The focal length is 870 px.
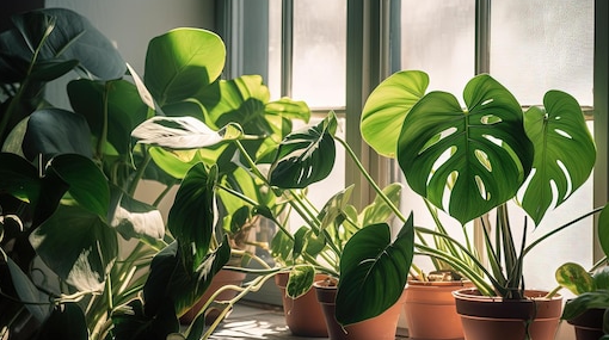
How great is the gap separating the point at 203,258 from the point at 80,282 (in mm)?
221

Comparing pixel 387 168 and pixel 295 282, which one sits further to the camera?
pixel 387 168

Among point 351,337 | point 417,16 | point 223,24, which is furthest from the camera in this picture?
point 223,24

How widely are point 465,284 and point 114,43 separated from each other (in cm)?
104

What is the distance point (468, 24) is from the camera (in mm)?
1705

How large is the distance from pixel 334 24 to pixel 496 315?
900mm

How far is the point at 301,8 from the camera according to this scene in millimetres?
2055

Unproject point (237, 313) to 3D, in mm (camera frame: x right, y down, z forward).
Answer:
(-161, 343, 2070)

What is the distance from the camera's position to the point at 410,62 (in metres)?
1.83

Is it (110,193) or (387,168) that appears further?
(387,168)

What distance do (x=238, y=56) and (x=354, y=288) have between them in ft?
3.79

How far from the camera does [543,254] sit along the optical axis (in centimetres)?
158

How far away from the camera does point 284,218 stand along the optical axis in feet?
6.47

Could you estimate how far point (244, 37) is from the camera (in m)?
2.21

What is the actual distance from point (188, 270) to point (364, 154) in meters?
0.59

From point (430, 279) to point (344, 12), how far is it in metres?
0.67

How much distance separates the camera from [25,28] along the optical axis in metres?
1.77

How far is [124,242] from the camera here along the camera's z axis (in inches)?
80.7

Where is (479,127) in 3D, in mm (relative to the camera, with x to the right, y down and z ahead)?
(242, -59, 1198)

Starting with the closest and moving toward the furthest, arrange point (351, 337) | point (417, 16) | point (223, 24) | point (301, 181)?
point (301, 181) < point (351, 337) < point (417, 16) < point (223, 24)

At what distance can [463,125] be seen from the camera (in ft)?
3.94

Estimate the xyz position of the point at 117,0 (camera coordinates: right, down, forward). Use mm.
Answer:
(-449, -407, 2089)

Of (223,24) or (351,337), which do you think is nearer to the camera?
(351,337)
